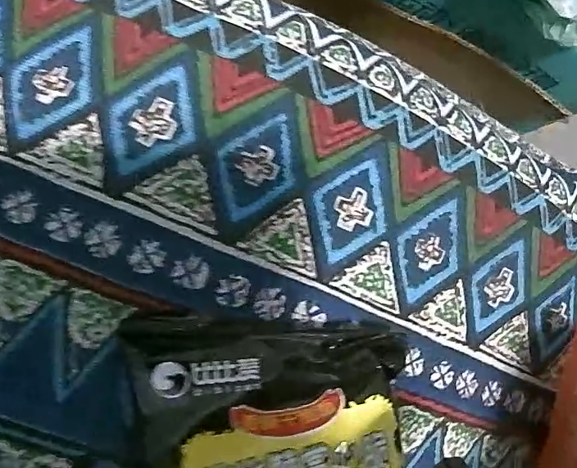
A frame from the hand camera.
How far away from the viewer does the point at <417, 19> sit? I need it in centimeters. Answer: Somewhere near 29.8 centimeters.
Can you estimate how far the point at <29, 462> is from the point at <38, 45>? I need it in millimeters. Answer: Roughly 130 millimeters.
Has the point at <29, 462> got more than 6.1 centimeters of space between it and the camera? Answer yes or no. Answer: yes
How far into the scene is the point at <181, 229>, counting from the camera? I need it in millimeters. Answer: Close to 154 millimeters.
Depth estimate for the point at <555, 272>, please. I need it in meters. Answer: 0.197 meters, roughly.
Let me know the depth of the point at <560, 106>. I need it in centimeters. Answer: Close to 34.2 centimeters.
